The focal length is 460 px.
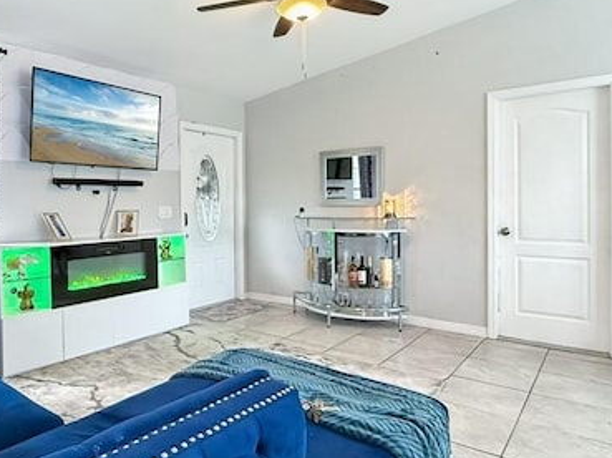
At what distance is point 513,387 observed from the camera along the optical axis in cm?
330

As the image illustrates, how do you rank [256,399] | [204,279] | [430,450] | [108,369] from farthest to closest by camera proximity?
[204,279], [108,369], [430,450], [256,399]

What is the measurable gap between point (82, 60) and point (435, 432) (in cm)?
394

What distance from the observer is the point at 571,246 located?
418cm

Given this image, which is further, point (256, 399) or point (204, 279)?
point (204, 279)

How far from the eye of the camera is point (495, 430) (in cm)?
270

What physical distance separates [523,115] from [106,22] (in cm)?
359

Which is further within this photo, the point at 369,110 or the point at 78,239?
the point at 369,110

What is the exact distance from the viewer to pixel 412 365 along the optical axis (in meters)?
3.62

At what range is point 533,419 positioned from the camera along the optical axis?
286 centimetres

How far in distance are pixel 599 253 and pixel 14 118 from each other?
4.85 meters

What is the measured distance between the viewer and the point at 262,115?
5.58 metres

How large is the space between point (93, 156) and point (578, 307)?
4299mm

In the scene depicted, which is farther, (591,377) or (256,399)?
(591,377)

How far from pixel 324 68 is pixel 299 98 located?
47 cm

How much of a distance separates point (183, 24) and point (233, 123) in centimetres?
203

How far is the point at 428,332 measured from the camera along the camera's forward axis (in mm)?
4551

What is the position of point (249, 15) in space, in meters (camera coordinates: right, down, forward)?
(-0.48, -1.75, 3.64)

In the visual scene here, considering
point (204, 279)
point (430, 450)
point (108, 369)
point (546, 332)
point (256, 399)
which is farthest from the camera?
point (204, 279)

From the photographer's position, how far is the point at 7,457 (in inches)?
50.5

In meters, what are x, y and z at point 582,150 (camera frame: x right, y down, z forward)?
(2.22, -0.66, 4.09)

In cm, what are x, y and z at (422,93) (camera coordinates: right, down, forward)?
(109, -133, 461)

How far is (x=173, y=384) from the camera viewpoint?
6.02 feet
